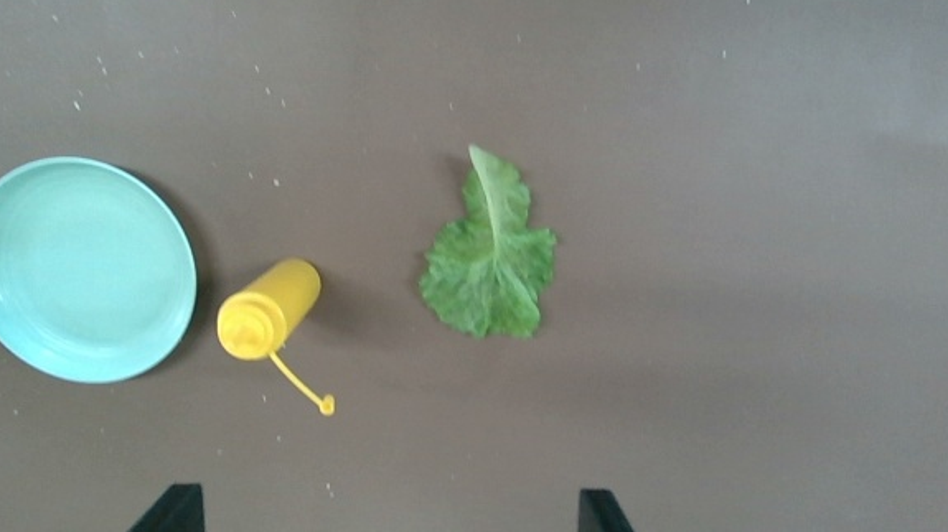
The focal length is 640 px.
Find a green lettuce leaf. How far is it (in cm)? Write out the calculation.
Location: (488, 261)
Edge pixels: (464, 332), (526, 185)
Size in pixels = √((526 - 464)² + (332 - 185)²) = 160 px
True size ≈ 14.1 cm
Distance from the camera = focal length · true size / size in pixels = 640 · 14.1 / 160 = 56.4 cm
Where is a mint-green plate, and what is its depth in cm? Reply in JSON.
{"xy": [79, 269], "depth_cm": 56.6}
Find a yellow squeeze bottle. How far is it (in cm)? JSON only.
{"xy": [271, 310], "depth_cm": 43.5}
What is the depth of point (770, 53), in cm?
53.2
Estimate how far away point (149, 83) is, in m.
0.54
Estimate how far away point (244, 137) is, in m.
0.55
